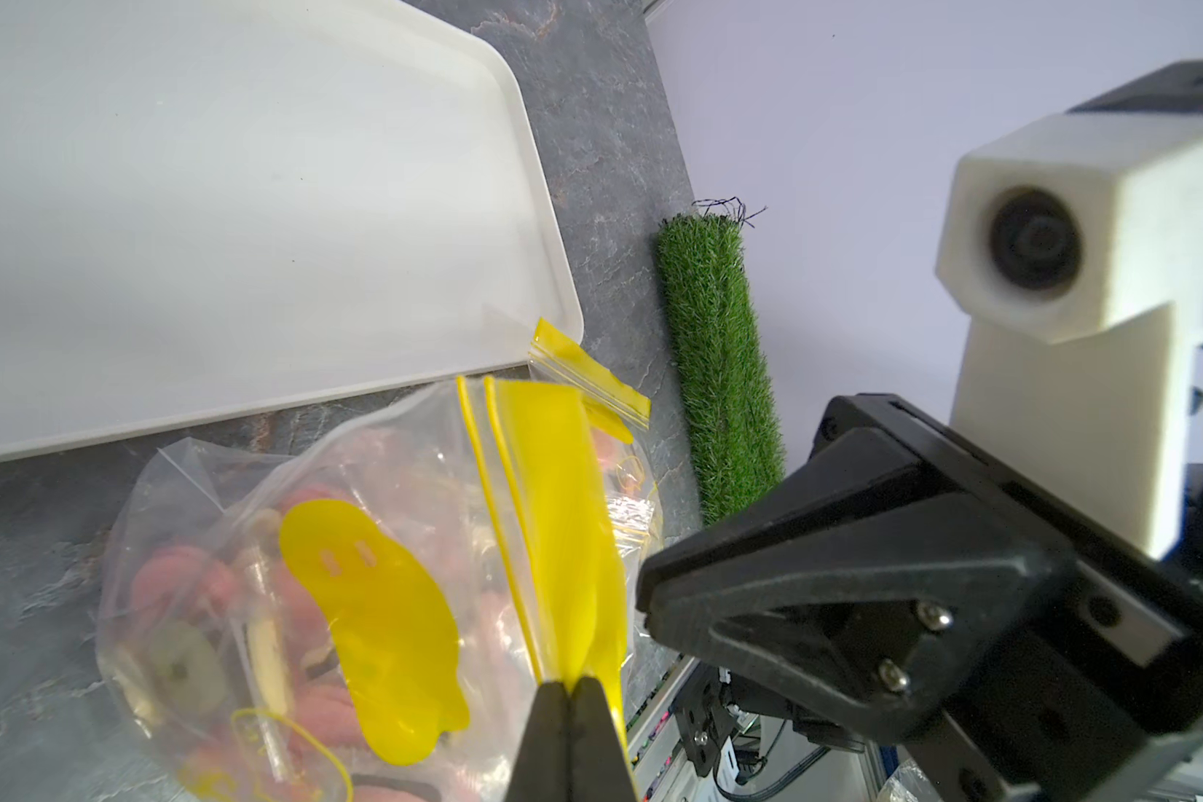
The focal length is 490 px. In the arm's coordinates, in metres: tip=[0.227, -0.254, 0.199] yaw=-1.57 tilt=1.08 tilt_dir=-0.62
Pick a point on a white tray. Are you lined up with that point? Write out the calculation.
White tray: pixel (199, 210)
Spot straight below the gripper: (252, 658)
Gap right in the image ≈ -0.057 m
Gap up in the image ≈ 0.179 m
Image right, in the arm's axes = (cos(yaw), sin(yaw)) = (cos(-1.57), sin(-1.57)) = (0.001, -1.000)
Image up, in the arm's axes = (-sin(yaw), cos(yaw)) = (1.000, 0.001)
Move = gap right * image right + gap up * image up = -0.057 * (0.001, -1.000) + 0.179 * (1.000, 0.001) = (0.179, 0.057) m
Goal = tip + move = (0.227, -0.254) + (0.179, 0.057) = (0.406, -0.197) m
Distance to move = sqrt(0.179^2 + 0.057^2) = 0.188 m
Lined up (within 0.02 m)? 0.188 >= 0.02, so no
